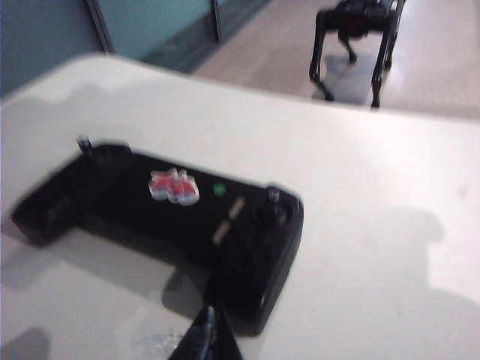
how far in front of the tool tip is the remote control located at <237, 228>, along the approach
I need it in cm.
13.3 centimeters.
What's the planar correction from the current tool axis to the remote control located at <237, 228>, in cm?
Right: 0.1 centimeters and down: 8.0 centimeters.
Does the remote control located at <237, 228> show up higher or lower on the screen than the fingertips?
Higher.
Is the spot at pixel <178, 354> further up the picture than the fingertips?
No.
